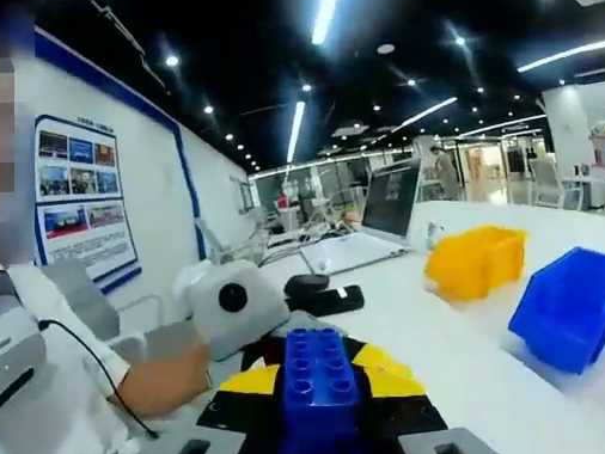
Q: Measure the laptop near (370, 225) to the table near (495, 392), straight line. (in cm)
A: 74.1 cm
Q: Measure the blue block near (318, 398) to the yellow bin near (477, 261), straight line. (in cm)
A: 33.5 cm
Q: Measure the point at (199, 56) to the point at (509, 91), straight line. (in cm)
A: 512.4 cm
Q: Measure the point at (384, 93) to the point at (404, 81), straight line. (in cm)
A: 51.2 cm
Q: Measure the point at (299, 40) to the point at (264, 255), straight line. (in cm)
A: 261.7 cm
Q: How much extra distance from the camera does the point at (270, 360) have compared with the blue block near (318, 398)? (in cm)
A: 11.1 cm
